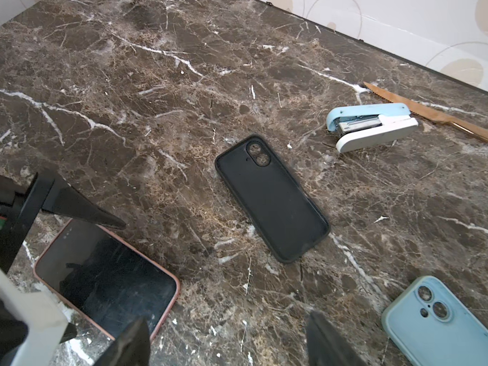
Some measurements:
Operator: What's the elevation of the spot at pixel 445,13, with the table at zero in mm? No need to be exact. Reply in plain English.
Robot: Relative to the table, the height of the spot at pixel 445,13 is 48mm.
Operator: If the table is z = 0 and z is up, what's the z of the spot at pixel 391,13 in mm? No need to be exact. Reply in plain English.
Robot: Relative to the table, the height of the spot at pixel 391,13 is 28mm.
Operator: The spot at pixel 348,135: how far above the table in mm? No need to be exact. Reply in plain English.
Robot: Measured up from the table, the spot at pixel 348,135 is at 29mm.
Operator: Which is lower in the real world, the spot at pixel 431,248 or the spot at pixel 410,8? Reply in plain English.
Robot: Of the spot at pixel 431,248 and the spot at pixel 410,8, the spot at pixel 431,248 is lower.
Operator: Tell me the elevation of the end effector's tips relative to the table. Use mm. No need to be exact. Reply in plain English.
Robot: To bring its tips level with the table, the hand must descend 164mm.
